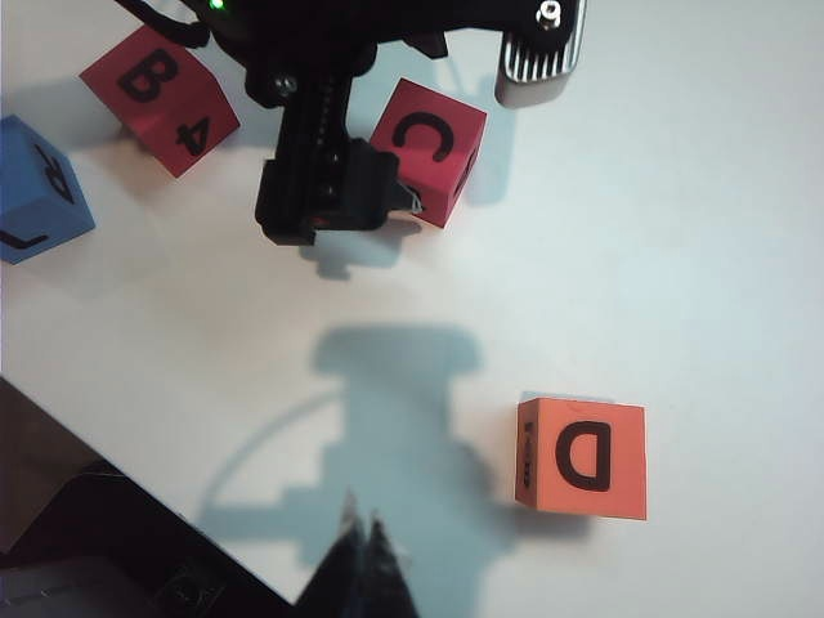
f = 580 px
Input: What's the distance from the claw tips to the orange block?
A) 37.4 cm
B) 10.4 cm
C) 19.7 cm
D) 70.9 cm
Output: C) 19.7 cm
Input: Tell me the sideways offset of the blue cube relative to the end effector.
A) right: 19.0 cm
B) left: 19.0 cm
Output: B) left: 19.0 cm
Input: What is the projected distance from the fingertips to the blue cube along the approach direction?
A) 21.9 cm
B) 35.0 cm
Output: A) 21.9 cm
